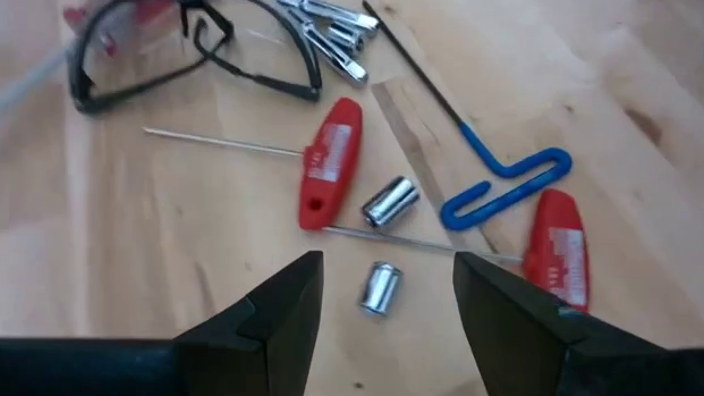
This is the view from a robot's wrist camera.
Point (582, 146) has a depth from the camera of 0.200 m.
The distance between the camera and point (13, 66) comes out to 0.237 m.
Seen from the camera, point (493, 61) lies at a depth of 0.228 m.
Of point (57, 31) and point (27, 169), the one in front from the camera's view is point (27, 169).
The distance from the camera to point (697, 121) is 0.205 m.
Point (685, 100) lies at roughly 0.212 m from the camera.
